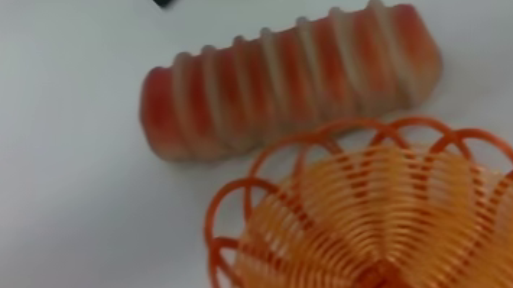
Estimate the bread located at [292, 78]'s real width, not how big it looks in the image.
I'd say 2.3 in.
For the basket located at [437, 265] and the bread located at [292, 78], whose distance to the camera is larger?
It's the bread.
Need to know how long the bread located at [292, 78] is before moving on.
I'd put the bread located at [292, 78] at 6.5 in.
